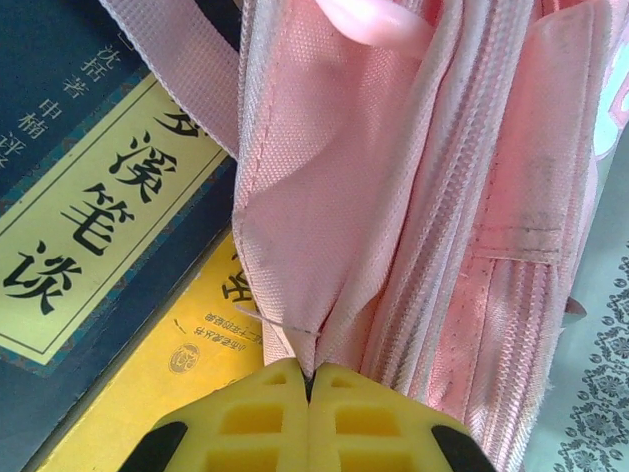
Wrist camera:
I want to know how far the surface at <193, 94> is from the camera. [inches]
That's 4.1 in.

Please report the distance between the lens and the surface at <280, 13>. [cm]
9.2 cm from the camera.

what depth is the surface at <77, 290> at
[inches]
I'd say 3.8 in.

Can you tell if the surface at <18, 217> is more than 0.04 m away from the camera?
Yep

